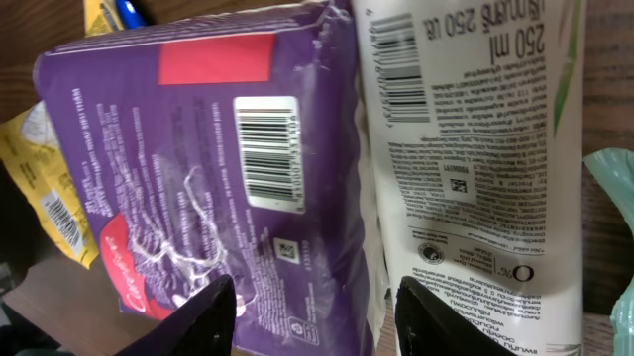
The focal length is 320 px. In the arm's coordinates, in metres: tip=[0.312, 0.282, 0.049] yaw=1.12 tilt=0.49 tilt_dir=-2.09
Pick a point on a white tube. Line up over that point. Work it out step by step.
White tube: pixel (472, 62)
Going straight down, the gripper lands at: (317, 288)
Gap right in the picture ~ 0.031 m
Gap up in the picture ~ 0.065 m
Picture right, in the arm's axes = (cos(yaw), sin(yaw)) = (cos(1.12), sin(1.12)) = (0.436, 0.900)
Picture up, in the arm's axes = (-sin(yaw), cos(yaw)) = (-0.900, 0.436)
Move = gap right * picture right + gap up * picture up = 0.031 * (0.436, 0.900) + 0.065 * (-0.900, 0.436) = (-0.045, 0.056) m
New position = tip + move = (0.312, 0.282) + (-0.045, 0.056) = (0.267, 0.338) m
Length of the move = sqrt((-0.045)**2 + 0.056**2) = 0.072 m
Lined up before moving (within 0.02 m)? 0.072 >= 0.02, so no
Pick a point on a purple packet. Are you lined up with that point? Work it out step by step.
Purple packet: pixel (205, 109)
Going straight down, the gripper lands at: (317, 288)
Gap right in the picture ~ -0.035 m
Gap up in the picture ~ 0.051 m
Picture right, in the arm's axes = (cos(yaw), sin(yaw)) = (cos(1.12), sin(1.12)) = (0.436, 0.900)
Picture up, in the arm's axes = (-sin(yaw), cos(yaw)) = (-0.900, 0.436)
Move = gap right * picture right + gap up * picture up = -0.035 * (0.436, 0.900) + 0.051 * (-0.900, 0.436) = (-0.061, -0.009) m
New position = tip + move = (0.312, 0.282) + (-0.061, -0.009) = (0.251, 0.273) m
Length of the move = sqrt((-0.061)**2 + (-0.009)**2) = 0.062 m
Lined up (within 0.02 m)? 0.062 >= 0.02, so no
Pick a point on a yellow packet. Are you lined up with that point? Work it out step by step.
Yellow packet: pixel (32, 156)
Going straight down, the gripper lands at: (317, 288)
Gap right in the picture ~ -0.223 m
Gap up in the picture ~ 0.000 m
Picture right, in the arm's axes = (cos(yaw), sin(yaw)) = (cos(1.12), sin(1.12)) = (0.436, 0.900)
Picture up, in the arm's axes = (-sin(yaw), cos(yaw)) = (-0.900, 0.436)
Move = gap right * picture right + gap up * picture up = -0.223 * (0.436, 0.900) + 0.000 * (-0.900, 0.436) = (-0.097, -0.201) m
New position = tip + move = (0.312, 0.282) + (-0.097, -0.201) = (0.215, 0.081) m
Length of the move = sqrt((-0.097)**2 + (-0.201)**2) = 0.223 m
Lined up (within 0.02 m)? 0.223 >= 0.02, so no
